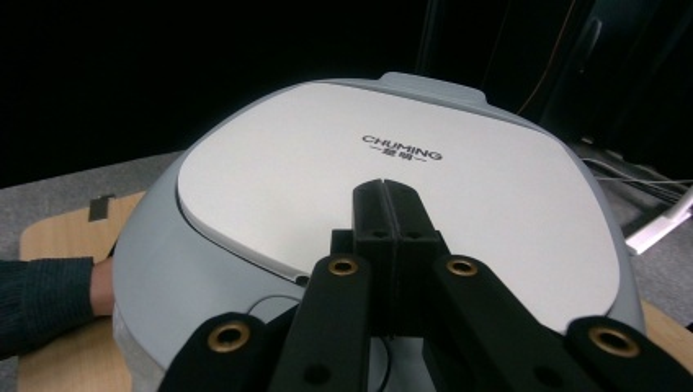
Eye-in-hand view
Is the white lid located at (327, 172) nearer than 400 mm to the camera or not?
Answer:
yep
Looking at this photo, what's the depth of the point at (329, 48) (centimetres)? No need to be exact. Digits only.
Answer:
145
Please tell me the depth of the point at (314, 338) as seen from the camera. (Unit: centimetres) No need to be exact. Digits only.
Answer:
5
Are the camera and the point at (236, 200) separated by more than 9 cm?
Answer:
yep
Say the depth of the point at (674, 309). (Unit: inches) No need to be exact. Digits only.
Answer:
46
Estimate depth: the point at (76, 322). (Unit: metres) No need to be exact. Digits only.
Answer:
0.32
